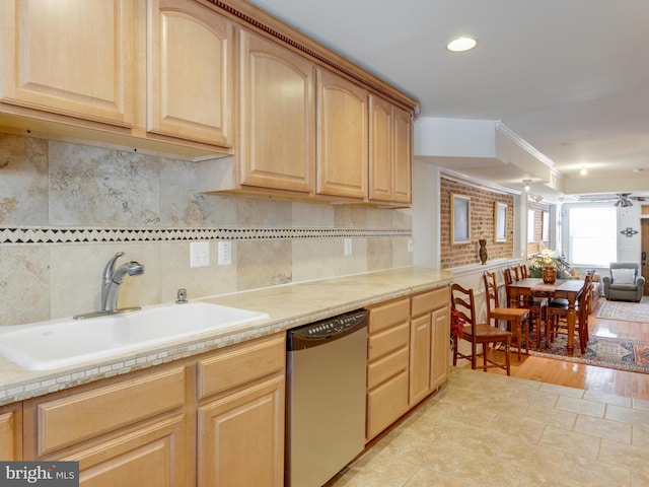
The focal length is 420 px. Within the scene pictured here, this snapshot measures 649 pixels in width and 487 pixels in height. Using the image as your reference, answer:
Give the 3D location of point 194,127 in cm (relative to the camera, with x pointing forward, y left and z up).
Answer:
(169, 53, 47)

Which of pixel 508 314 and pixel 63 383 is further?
pixel 508 314

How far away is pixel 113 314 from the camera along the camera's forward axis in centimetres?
166

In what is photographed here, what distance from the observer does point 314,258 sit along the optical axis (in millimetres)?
2846

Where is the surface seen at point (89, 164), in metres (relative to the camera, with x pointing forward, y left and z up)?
(1.68, 0.95, 0.32)

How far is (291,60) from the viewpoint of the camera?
2.16m

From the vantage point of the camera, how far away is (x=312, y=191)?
7.63 feet

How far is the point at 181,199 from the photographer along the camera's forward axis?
2.01 meters

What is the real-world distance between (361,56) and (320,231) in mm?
1140

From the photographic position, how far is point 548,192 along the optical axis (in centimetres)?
736

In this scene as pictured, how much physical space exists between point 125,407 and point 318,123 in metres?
1.72

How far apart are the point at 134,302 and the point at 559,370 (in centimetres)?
472

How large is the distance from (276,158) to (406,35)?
3.19 feet

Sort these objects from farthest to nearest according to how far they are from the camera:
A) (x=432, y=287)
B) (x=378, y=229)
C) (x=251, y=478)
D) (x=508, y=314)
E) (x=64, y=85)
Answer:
(x=508, y=314) → (x=378, y=229) → (x=432, y=287) → (x=251, y=478) → (x=64, y=85)

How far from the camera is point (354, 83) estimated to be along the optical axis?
2625 millimetres

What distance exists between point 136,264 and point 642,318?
29.2 feet

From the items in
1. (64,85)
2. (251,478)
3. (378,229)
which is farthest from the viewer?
(378,229)

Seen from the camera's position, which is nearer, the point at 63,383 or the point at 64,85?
the point at 63,383

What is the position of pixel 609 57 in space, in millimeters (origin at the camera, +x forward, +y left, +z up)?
(2455, -1682, 1096)

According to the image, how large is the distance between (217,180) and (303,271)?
3.25ft

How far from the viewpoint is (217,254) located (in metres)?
2.17

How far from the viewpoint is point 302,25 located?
2.13 meters

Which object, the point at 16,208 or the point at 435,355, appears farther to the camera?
the point at 435,355
